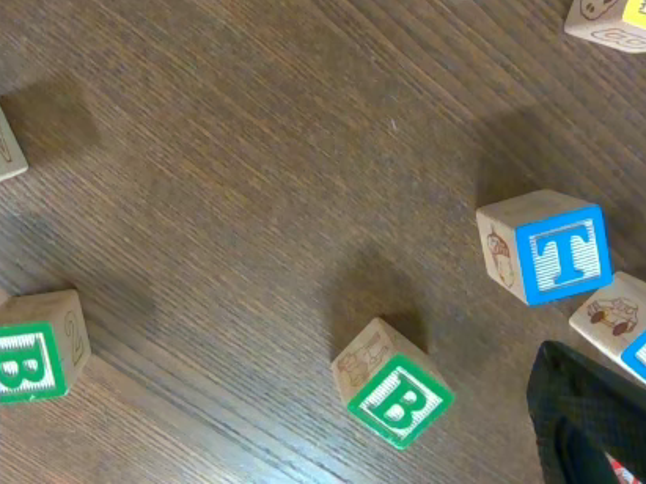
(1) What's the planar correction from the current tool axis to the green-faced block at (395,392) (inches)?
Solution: 2.2 in right and 2.9 in down
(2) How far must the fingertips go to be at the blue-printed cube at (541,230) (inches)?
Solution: 5.2 in
